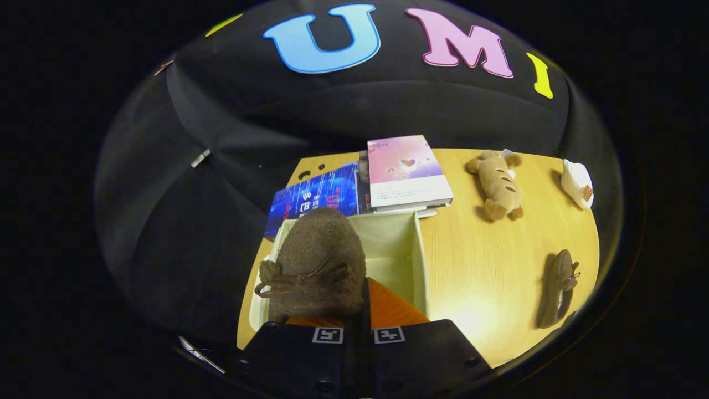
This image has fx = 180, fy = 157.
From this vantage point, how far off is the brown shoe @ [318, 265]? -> About 118 mm.
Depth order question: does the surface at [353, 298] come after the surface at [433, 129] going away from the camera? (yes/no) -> No.
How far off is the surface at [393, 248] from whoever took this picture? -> About 310 mm.
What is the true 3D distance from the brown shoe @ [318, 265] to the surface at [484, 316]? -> About 350 mm.
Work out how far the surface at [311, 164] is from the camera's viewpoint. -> About 651 mm.
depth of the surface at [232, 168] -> About 655 mm.
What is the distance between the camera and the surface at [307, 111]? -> About 501 mm.
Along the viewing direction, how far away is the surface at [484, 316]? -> About 223 mm.
